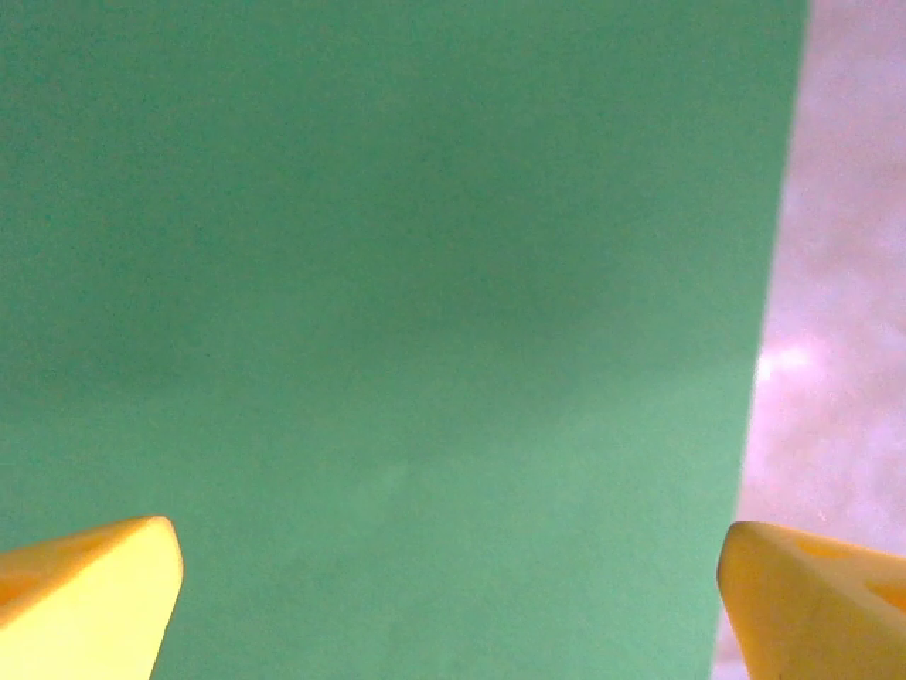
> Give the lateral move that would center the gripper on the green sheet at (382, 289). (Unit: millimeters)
left by 14
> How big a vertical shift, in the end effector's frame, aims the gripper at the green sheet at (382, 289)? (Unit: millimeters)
up by 31
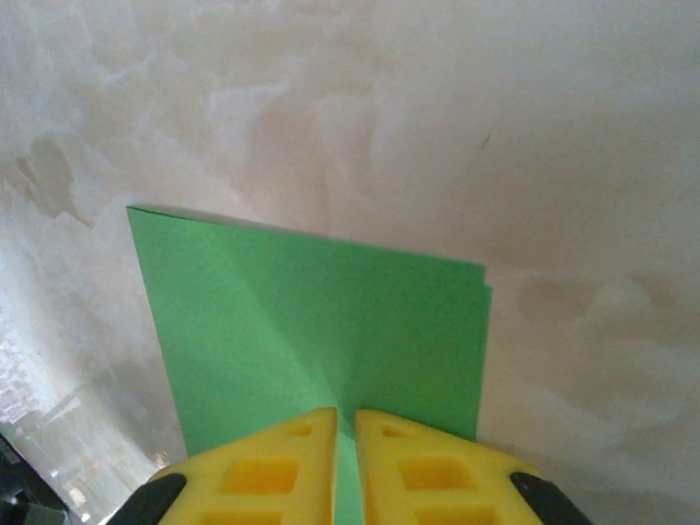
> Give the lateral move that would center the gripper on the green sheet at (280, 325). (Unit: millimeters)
left by 16
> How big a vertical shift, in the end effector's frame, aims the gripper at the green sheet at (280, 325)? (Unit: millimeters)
up by 19
